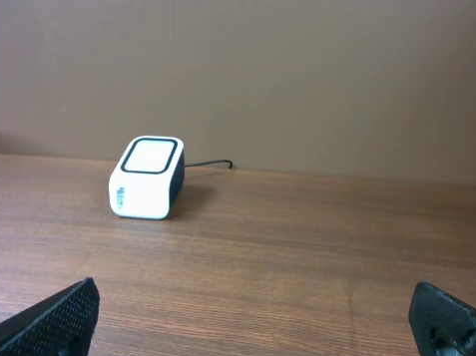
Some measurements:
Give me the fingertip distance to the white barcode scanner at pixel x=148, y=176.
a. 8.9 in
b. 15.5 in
b. 15.5 in
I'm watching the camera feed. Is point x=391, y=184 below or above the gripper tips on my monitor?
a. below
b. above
b. above
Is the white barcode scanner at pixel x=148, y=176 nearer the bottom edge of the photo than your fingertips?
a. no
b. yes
a. no
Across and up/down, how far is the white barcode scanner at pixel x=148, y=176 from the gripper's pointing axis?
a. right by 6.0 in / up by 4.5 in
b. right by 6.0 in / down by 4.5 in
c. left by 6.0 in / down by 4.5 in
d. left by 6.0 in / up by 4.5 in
c. left by 6.0 in / down by 4.5 in
